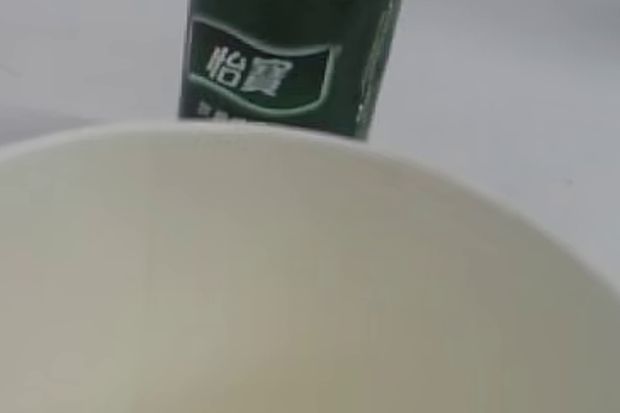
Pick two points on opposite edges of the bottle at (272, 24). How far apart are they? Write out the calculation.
Actual size ≈ 5.4 cm
Opposite edges: (188, 16), (393, 37)
Apparent size = √((393 - 188)² + (37 - 16)²) = 206 px
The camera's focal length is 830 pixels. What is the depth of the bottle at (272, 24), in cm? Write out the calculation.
Depth = focal length × actual size / apparent size = 830 × 5.4 / 206 = 21.8 cm
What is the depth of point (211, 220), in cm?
11.1
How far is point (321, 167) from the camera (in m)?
0.11
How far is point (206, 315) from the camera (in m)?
0.12
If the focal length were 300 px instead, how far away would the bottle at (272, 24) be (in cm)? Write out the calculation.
Depth = focal length × actual size / apparent size = 300 × 5.4 / 206 = 7.9 cm
